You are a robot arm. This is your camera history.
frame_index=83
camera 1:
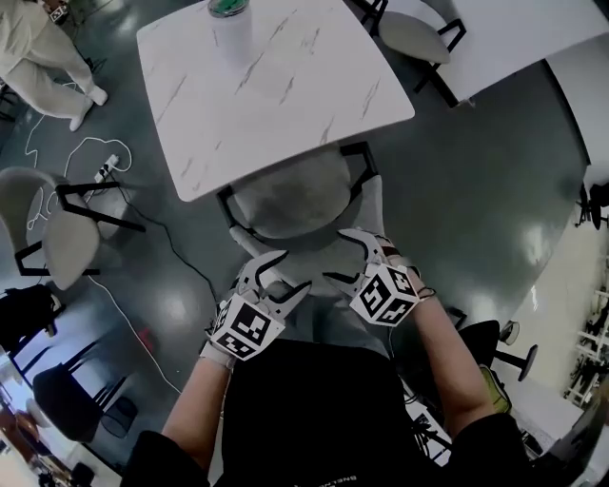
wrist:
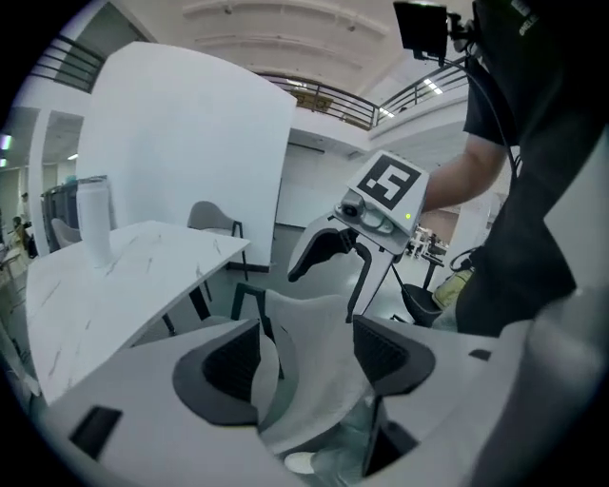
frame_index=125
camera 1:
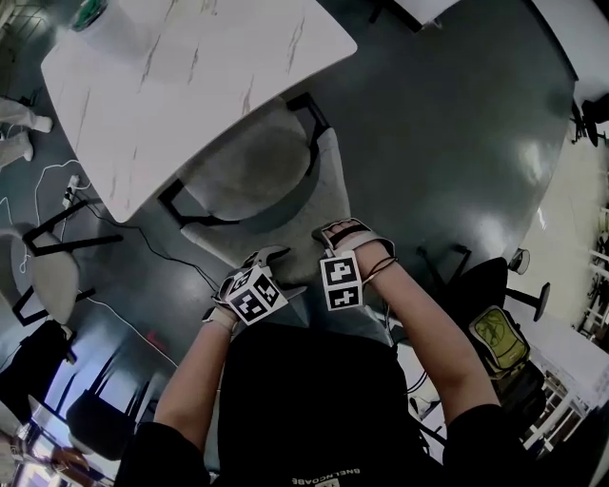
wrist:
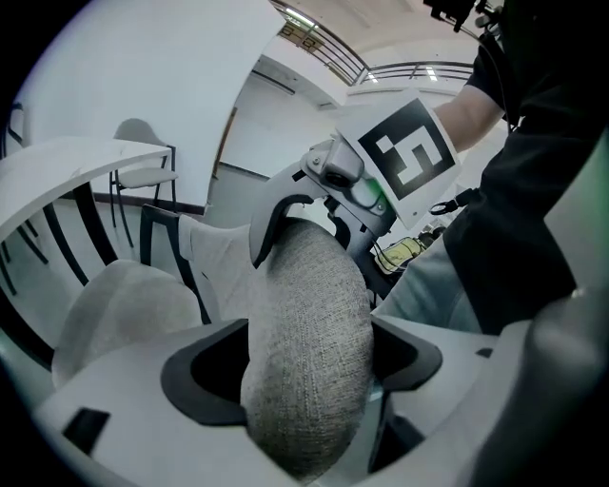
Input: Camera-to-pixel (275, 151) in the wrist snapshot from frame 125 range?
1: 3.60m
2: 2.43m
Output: 1
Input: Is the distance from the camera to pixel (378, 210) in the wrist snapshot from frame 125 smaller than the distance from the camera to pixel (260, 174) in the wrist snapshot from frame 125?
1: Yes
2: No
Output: 1
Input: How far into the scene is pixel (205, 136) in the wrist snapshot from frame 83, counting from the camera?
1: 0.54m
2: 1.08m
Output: 2
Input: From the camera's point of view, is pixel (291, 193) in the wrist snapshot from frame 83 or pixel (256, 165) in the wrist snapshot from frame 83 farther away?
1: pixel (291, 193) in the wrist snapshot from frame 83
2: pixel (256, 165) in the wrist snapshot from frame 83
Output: 1
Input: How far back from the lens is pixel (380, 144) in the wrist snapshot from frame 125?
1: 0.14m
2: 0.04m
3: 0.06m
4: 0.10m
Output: 4
